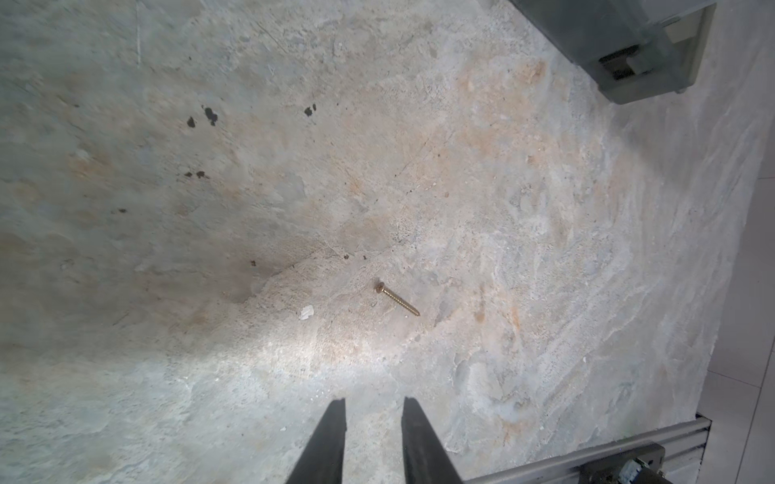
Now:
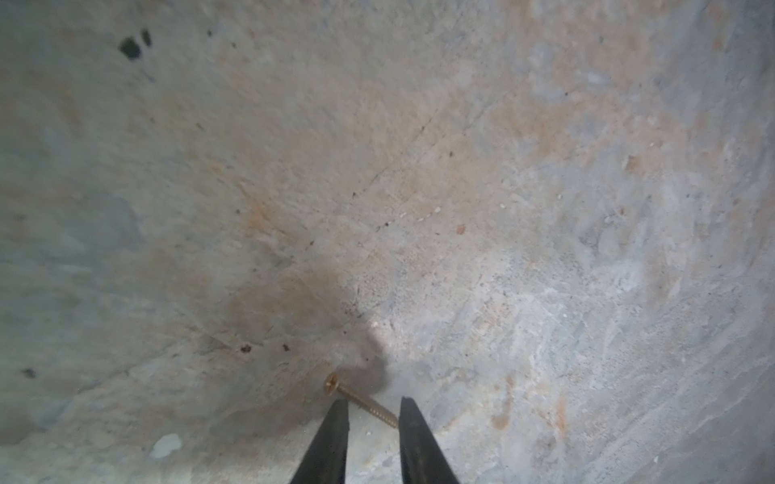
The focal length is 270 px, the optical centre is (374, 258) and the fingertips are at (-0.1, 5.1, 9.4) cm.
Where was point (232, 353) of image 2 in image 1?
[340, 259]
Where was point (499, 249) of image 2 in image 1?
[467, 206]
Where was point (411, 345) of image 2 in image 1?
[426, 261]
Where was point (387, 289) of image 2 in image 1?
[412, 226]
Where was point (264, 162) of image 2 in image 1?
[357, 159]
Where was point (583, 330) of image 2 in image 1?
[520, 258]
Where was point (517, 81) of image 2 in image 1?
[466, 120]
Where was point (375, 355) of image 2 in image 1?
[408, 265]
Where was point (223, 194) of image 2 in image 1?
[340, 175]
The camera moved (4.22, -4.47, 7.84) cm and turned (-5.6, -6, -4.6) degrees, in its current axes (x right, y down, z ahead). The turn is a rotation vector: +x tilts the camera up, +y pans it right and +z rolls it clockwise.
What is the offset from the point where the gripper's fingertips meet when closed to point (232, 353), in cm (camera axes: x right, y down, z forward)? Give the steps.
In image 1: (340, 259)
Lens distortion: small
Corrected for the turn = (340, 259) rotated by (5.6, 6, 4.6) degrees = (369, 231)
Shift in x = 369 - 232 = 137 px
Pixels from centre = 369 - 374 = -5 px
Depth = (focal length × move right - pixels from centre × move ahead) / shift = (270 × 4.22 - (-5) × 7.84) / 137 = (1139.4 - (-39.2)) / 137 = 1178.6 / 137 = 8.6 cm
Right of the camera ≈ -4.5 cm
Down from the camera ≈ 2.8 cm
Offset = (right, down, depth) - fingertips = (-4.5, 2.8, 8.6) - (-0.1, 5.1, 9.4) = (-4.4, -2.3, -0.8) cm
Between the fingers? no
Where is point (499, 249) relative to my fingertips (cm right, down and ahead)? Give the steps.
In image 1: (467, 206)
Lens distortion: small, but non-square pixels can throw off triangulation
Depth by eye ≈ 10.9 cm
Right of the camera = (x - centre x) × depth / focal length = (499 - 374) × 10.9 / 270 = 5.0 cm
Down from the camera = (y - centre y) × depth / focal length = (249 - 258) × 10.9 / 270 = -0.4 cm
Offset = (right, down, depth) - fingertips = (5.0, -0.4, 10.9) - (-0.1, 5.1, 9.4) = (5.1, -5.5, 1.5) cm
Between the fingers? no
